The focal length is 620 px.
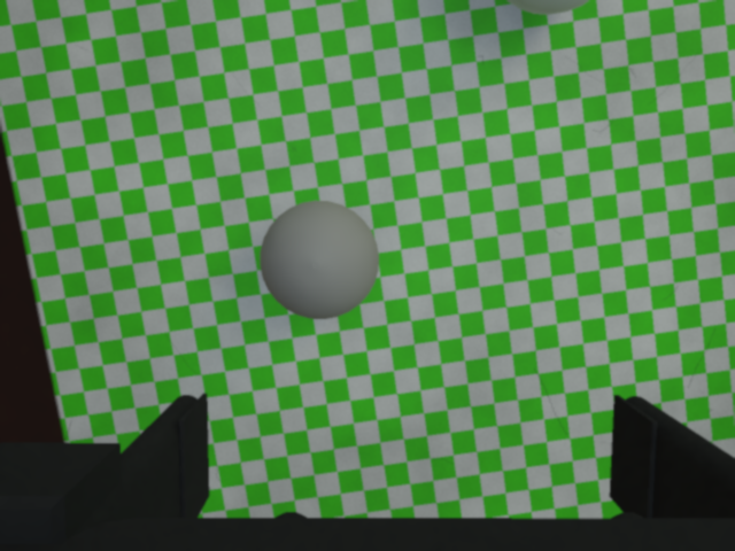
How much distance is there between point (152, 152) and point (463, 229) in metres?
0.15

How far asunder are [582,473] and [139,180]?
10.01 inches

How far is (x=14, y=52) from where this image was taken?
28.1cm

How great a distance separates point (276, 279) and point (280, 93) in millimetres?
92

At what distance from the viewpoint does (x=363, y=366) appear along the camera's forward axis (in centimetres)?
29.7

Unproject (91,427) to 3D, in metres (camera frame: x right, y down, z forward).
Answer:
(-0.133, 0.074, 0.300)

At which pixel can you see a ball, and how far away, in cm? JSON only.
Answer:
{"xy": [319, 260], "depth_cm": 24.1}

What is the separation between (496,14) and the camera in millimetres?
281

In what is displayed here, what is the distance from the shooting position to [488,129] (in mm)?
286

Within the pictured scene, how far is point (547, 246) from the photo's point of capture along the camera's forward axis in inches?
11.49

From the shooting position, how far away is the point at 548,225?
291 millimetres

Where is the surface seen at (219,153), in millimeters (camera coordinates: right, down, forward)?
(-68, -56, 286)

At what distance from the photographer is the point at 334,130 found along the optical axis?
0.29 metres

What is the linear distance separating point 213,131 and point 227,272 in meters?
0.07

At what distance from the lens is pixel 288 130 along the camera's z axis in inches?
11.24
